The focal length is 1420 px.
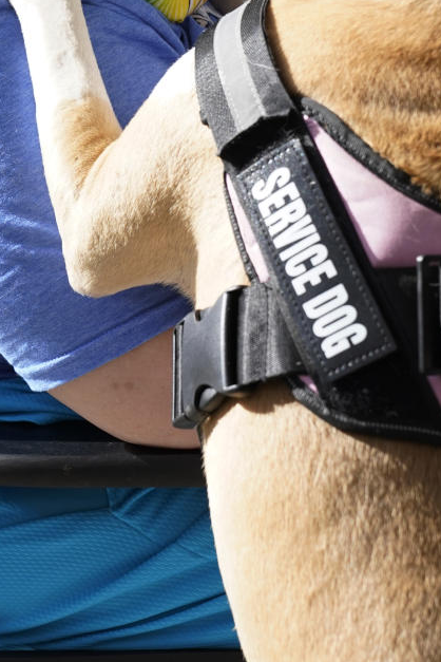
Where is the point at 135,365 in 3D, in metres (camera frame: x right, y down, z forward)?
(-0.09, 0.04, 1.50)

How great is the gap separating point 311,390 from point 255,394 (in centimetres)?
7

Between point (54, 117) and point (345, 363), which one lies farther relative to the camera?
point (54, 117)

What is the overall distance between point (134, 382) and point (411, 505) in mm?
377

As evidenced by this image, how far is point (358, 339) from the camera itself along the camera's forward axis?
4.04 ft

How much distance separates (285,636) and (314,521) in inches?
4.3

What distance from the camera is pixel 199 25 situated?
1.93 m

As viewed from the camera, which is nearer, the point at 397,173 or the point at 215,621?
the point at 397,173

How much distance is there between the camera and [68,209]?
4.76ft

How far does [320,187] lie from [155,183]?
22cm

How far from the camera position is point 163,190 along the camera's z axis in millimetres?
1411

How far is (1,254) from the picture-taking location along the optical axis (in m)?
1.46

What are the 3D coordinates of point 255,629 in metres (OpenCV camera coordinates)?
(0.03, 0.27, 1.32)

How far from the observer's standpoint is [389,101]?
1312 millimetres

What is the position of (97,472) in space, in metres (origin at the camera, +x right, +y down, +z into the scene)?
(-0.13, 0.14, 1.47)

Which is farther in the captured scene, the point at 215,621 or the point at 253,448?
the point at 215,621

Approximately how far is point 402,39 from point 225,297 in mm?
302

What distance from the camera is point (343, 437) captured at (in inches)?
49.5

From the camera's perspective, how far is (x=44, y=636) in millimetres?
1638

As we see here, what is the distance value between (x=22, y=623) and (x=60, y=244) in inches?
17.4

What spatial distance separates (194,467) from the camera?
149 centimetres
